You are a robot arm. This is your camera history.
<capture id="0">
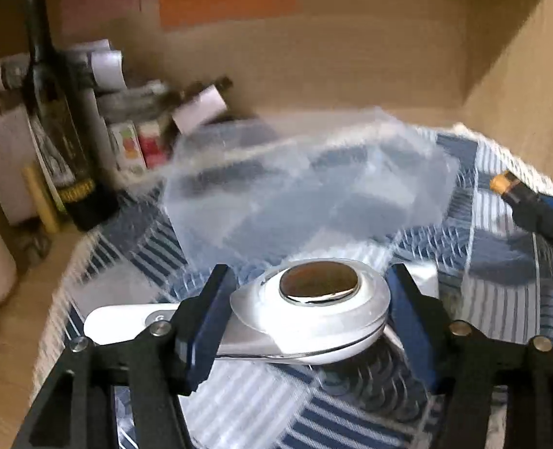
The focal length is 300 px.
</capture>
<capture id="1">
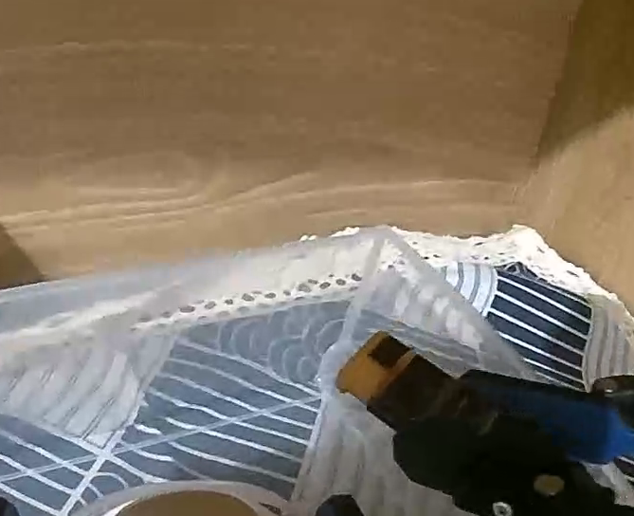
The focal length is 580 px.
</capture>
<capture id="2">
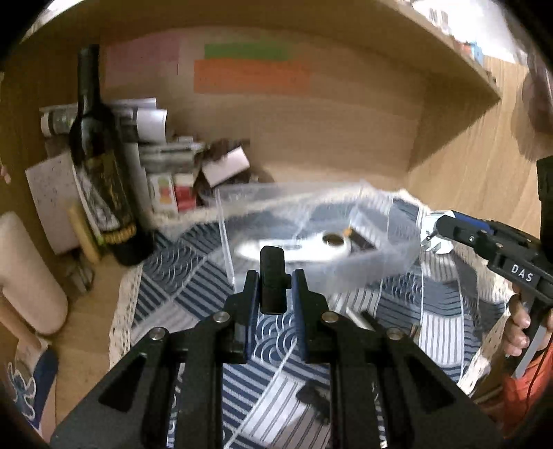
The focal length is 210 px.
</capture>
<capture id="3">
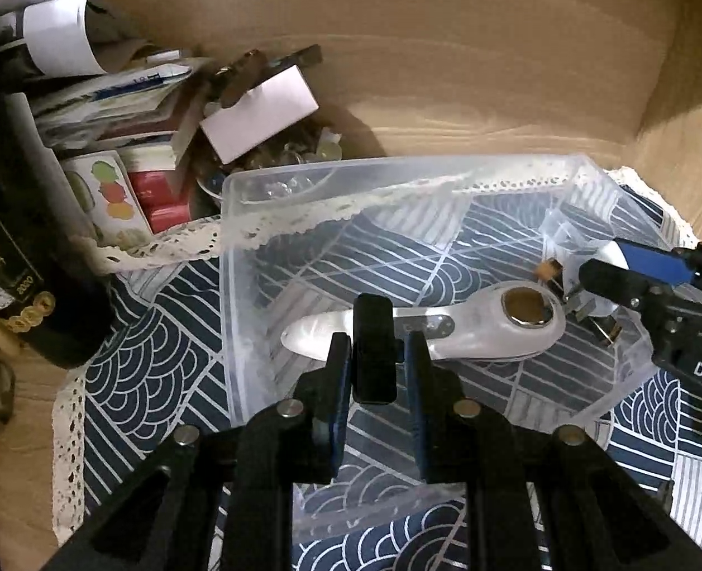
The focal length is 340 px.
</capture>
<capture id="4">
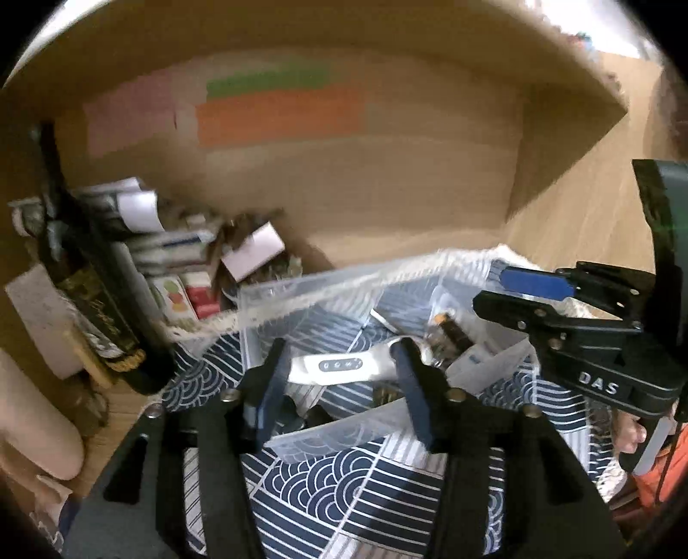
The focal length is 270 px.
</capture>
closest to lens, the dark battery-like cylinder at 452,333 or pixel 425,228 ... The dark battery-like cylinder at 452,333.
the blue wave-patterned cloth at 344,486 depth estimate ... 0.164 m.
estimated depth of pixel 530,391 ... 0.224 m.
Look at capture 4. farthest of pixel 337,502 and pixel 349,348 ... Pixel 349,348.
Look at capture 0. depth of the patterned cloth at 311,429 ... 0.148 m.
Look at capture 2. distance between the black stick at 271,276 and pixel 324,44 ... 0.401 m.
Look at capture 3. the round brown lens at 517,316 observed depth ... 0.160 m.
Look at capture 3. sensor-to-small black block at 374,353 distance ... 0.115 m.
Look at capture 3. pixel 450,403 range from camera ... 0.081 m.
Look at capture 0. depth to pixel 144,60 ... 0.372 m.
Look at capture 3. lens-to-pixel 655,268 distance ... 0.135 m.
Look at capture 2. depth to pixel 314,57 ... 0.294 m.
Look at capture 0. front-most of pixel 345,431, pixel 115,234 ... Pixel 345,431.
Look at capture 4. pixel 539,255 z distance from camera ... 0.387 m.
